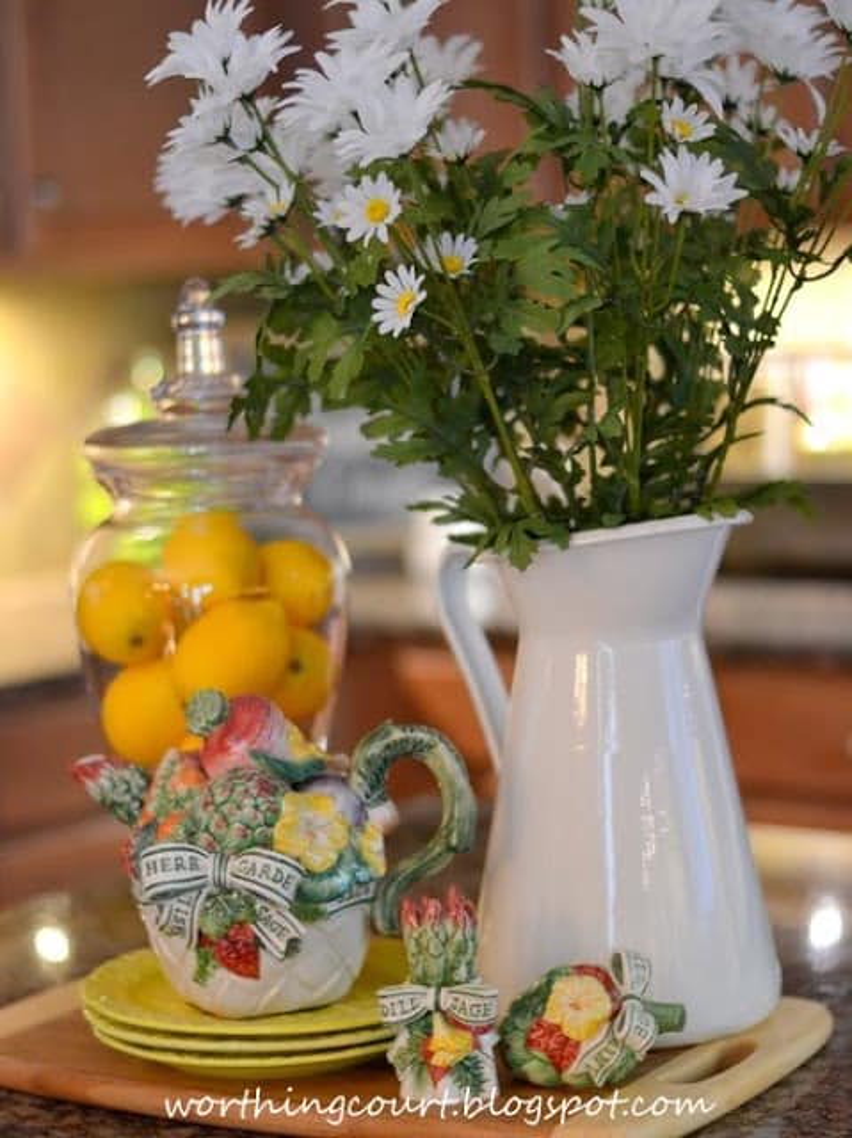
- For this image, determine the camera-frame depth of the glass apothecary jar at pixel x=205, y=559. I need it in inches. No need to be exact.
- 78 in
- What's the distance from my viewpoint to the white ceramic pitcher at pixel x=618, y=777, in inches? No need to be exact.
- 73 in
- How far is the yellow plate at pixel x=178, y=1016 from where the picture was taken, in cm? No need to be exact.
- 181 cm
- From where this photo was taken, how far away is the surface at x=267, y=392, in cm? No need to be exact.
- 193 cm
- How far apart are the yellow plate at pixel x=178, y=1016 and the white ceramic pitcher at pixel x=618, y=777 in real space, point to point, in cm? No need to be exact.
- 27 cm
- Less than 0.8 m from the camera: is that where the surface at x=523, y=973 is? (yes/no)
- no
